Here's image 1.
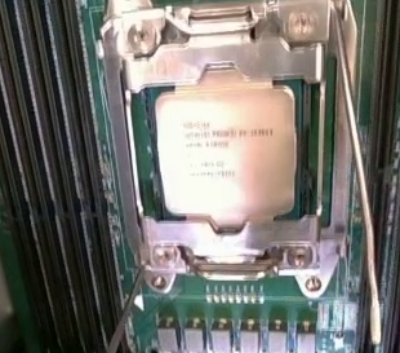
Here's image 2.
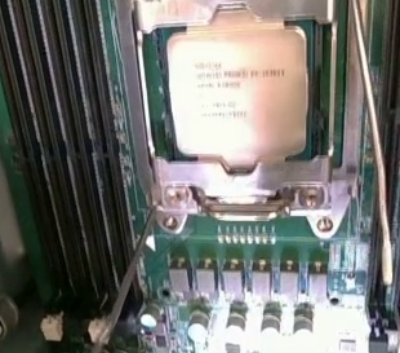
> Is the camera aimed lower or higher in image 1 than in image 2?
higher
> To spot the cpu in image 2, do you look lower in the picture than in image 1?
no
